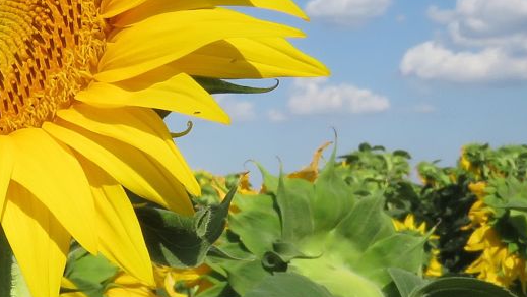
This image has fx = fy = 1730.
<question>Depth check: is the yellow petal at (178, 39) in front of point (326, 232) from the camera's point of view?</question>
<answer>yes</answer>
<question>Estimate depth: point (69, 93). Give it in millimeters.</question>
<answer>418 mm</answer>
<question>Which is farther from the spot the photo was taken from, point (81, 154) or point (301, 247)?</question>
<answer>point (301, 247)</answer>
